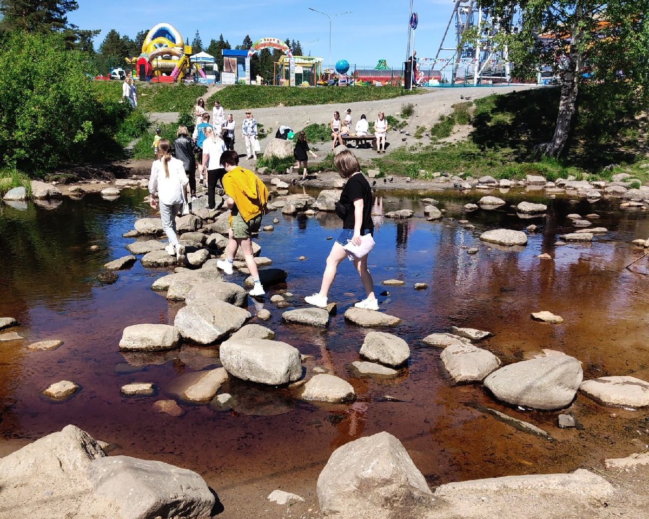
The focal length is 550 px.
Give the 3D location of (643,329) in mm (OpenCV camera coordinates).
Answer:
(4231, 931, 7277)

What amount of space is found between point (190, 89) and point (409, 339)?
38461 mm

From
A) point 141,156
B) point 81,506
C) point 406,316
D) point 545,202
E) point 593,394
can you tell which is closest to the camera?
point 81,506

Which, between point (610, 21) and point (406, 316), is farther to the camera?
point (610, 21)

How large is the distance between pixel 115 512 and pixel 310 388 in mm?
2499

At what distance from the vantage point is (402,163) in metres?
23.0

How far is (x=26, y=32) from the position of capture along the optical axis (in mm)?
23094

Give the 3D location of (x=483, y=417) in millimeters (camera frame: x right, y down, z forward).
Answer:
(1516, 1504, 5230)

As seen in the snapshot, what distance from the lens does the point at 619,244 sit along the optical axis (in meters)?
12.0

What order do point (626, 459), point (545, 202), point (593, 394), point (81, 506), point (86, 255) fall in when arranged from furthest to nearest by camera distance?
point (545, 202) > point (86, 255) > point (593, 394) > point (626, 459) > point (81, 506)

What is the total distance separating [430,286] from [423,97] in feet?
80.1

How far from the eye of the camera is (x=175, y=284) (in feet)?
27.3

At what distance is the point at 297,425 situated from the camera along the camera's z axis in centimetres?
507

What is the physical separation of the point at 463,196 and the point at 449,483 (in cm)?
1556

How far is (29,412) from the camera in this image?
5.22 meters

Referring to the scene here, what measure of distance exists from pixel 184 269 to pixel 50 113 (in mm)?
12957

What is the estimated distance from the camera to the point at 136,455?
4.57m

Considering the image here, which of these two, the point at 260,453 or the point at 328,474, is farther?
the point at 260,453

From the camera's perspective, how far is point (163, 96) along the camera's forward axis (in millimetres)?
39375

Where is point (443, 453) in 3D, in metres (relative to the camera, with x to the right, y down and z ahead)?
(1.01, 1.65, 4.67)

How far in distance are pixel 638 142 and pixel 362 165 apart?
11678 millimetres

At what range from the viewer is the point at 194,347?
22.1ft

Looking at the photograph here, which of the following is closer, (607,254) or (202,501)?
(202,501)
